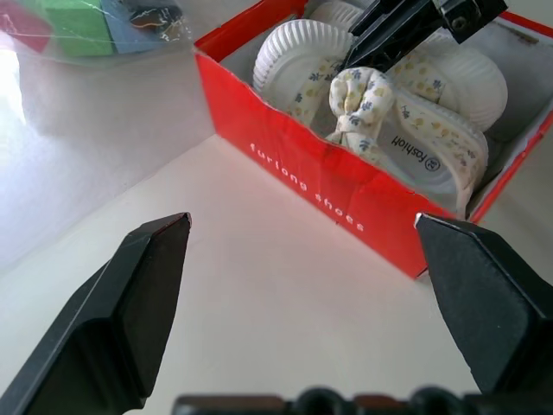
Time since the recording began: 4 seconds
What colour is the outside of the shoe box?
The outside of the shoe box is red.
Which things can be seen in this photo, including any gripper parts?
Shoe box, shoes, clear plastic bag with colourful items, black gripper parts
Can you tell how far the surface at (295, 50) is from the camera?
about 21.6 cm
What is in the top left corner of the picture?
It is a clear plastic bag with colourful items inside.
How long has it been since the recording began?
It has been 4 seconds since the recording began.
